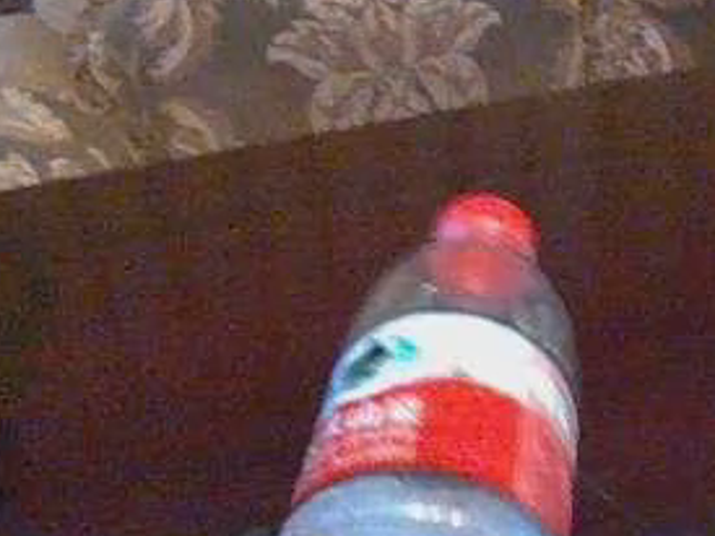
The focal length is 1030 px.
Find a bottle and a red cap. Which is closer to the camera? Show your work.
Bottle: pixel (432, 521), depth ≈ 20.3 cm
Red cap: pixel (477, 217), depth ≈ 31.8 cm
Compare the depths: 20.3 < 31.8
Answer: bottle
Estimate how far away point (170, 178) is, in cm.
47.6
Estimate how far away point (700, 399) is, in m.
0.31
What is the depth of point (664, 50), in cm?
142.0
